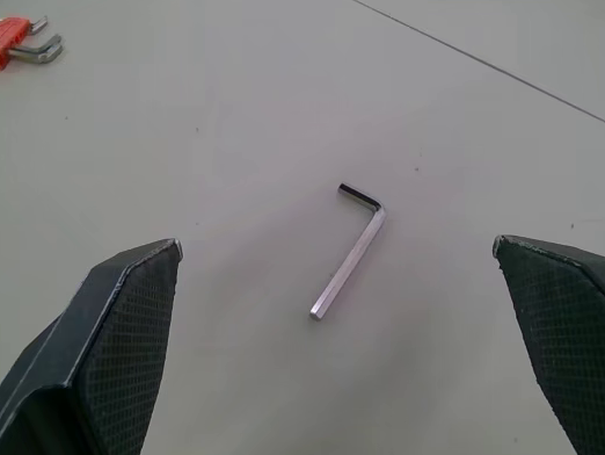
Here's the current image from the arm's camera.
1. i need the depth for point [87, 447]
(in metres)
The camera is 0.059 m from point [87, 447].
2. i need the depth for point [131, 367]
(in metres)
The camera is 0.070 m from point [131, 367].
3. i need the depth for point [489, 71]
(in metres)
The camera is 0.305 m from point [489, 71].
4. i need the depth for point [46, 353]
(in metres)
The camera is 0.058 m from point [46, 353].
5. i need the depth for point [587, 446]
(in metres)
The camera is 0.073 m from point [587, 446].
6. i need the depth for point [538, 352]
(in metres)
The camera is 0.088 m from point [538, 352].
